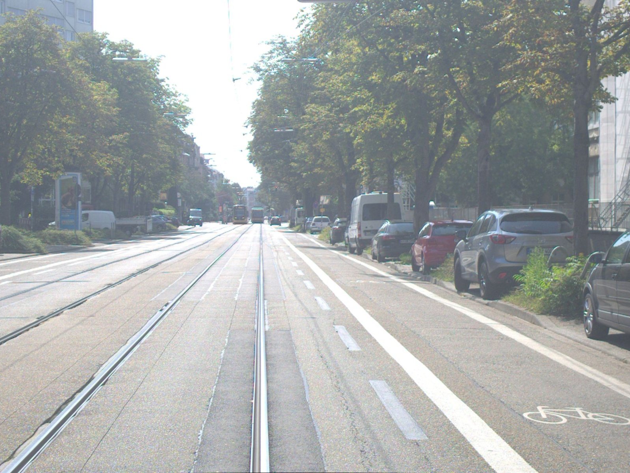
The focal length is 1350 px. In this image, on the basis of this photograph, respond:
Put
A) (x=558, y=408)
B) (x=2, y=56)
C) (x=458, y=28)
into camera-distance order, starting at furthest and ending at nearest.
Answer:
(x=2, y=56) → (x=458, y=28) → (x=558, y=408)

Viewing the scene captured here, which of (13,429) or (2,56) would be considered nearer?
(13,429)

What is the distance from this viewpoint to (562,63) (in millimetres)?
20305

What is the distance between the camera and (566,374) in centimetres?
1333

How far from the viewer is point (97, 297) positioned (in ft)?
75.8

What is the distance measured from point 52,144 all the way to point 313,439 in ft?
197

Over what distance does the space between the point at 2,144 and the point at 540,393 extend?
55177 mm

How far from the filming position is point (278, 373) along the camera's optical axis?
1263 centimetres

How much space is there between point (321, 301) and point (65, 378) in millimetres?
10833

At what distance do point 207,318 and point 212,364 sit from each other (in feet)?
18.0

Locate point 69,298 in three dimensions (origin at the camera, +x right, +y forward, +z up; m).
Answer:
(-4.16, 22.85, -1.04)

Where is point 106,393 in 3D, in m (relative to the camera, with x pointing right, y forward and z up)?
(-1.73, 11.22, -1.30)

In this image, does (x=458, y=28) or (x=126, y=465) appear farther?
(x=458, y=28)

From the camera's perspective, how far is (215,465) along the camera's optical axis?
806 centimetres

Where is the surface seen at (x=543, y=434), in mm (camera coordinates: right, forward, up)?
(1569, 9271, -1348)

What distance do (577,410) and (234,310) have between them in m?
9.97

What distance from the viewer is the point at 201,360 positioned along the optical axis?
1382 cm

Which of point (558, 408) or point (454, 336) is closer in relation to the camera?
point (558, 408)

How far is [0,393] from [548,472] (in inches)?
198

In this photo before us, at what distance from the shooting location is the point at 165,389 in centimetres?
1154

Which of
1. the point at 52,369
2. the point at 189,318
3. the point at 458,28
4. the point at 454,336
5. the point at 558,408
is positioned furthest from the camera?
the point at 458,28

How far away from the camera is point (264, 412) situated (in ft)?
33.7

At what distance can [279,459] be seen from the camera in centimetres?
831
